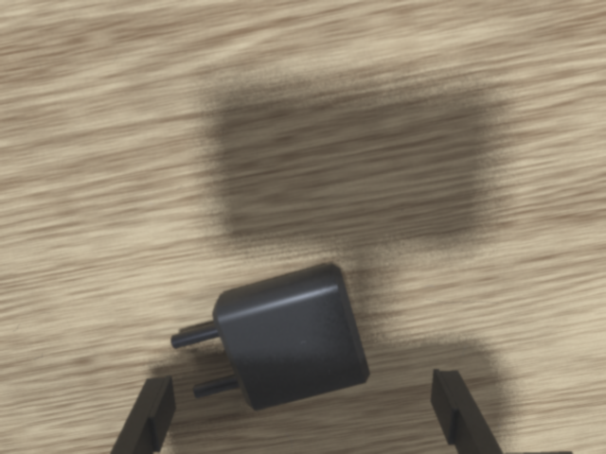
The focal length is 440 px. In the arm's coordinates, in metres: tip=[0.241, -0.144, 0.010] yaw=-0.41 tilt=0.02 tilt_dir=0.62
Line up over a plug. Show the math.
Plug: at (285, 339)
Spot straight below the gripper: (302, 366)
Gap right in the image ≈ -0.004 m
Gap up in the image ≈ 0.009 m
Image right, in the arm's axes = (cos(yaw), sin(yaw)) = (cos(-0.41), sin(-0.41)) = (0.917, -0.399)
Image up, in the arm's axes = (-sin(yaw), cos(yaw)) = (0.399, 0.917)
Move = gap right · image right + gap up · image up = -0.004 · (0.917, -0.399) + 0.009 · (0.399, 0.917) = (0.000, 0.010) m
Target = tip + move = (0.241, -0.144) + (0.000, 0.010) = (0.241, -0.134) m
Length of the move = √(0.000² + 0.010²) = 0.010 m
Already lined up (within 0.02 m)? 0.010 < 0.02, so yes
